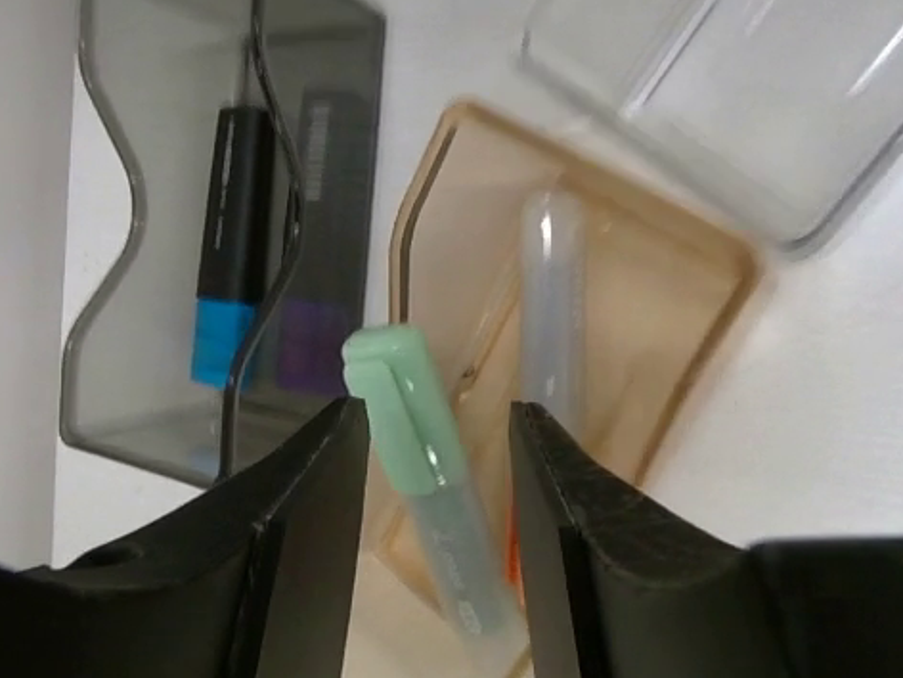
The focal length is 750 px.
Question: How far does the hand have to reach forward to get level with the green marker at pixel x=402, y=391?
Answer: About 2.8 cm

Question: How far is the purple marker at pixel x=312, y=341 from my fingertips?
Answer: About 10.8 cm

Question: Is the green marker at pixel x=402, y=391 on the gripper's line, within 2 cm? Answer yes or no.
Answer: No

